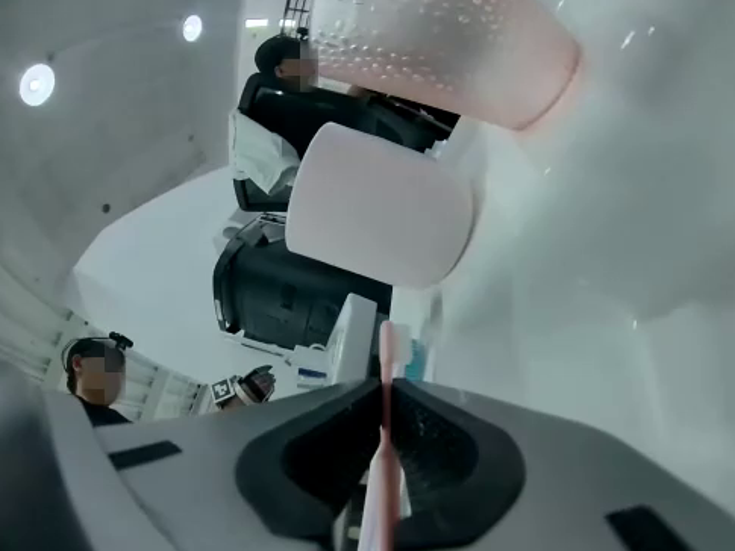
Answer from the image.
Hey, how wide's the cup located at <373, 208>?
91 mm
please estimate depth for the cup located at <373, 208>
108 mm
